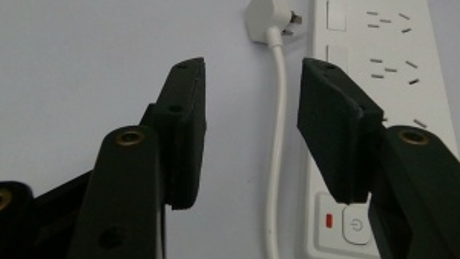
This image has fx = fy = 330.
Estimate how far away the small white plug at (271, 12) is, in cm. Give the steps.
Physical size ≈ 3.7 cm
Opposite edges: (248, 29), (286, 2)
Size in the image = √((286 − 248)² + (29 − 2)²) = 47 px
Depth = focal length × physical size / size in the image = 330 × 3.7 / 47 = 26.0 cm
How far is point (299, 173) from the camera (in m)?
0.21
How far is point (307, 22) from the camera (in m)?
0.28
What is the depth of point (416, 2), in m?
0.25
